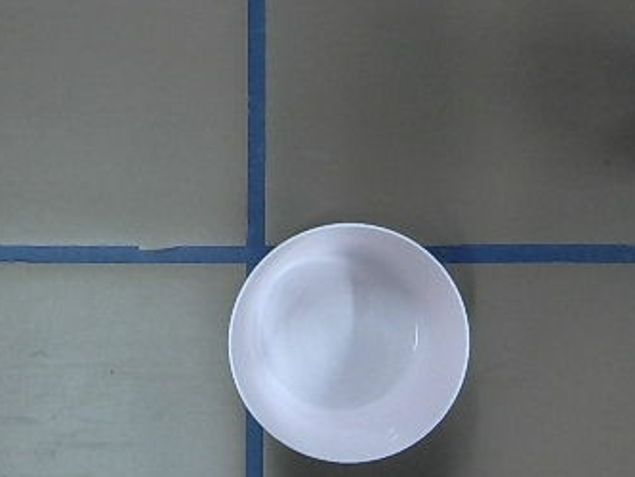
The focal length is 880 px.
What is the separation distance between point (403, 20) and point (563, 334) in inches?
7.56

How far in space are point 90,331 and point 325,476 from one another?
0.499 ft

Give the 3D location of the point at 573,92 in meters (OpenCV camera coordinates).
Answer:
(0.137, -0.079, 0.495)

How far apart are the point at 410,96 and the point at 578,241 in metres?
0.120

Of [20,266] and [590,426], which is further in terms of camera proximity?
[590,426]

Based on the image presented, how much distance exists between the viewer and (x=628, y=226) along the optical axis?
1.641ft

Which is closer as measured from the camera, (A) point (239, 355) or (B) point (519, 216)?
(A) point (239, 355)

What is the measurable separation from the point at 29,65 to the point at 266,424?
0.230 metres

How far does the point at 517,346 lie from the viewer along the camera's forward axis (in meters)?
0.497

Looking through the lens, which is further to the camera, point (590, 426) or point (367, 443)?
point (590, 426)

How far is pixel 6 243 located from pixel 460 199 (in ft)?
0.818

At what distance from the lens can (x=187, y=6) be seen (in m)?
0.475

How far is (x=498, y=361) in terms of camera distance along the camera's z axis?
1.629ft

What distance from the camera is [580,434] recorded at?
1.647ft

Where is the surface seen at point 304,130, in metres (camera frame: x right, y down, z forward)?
(-0.008, -0.059, 0.483)

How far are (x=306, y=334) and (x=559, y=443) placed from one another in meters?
0.151

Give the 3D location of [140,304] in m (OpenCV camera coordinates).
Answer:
(-0.097, 0.036, 0.479)

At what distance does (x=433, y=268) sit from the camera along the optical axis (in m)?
0.454

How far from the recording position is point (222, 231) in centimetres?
48.1

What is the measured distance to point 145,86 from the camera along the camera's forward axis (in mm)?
475

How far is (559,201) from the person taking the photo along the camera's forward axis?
49.7 centimetres
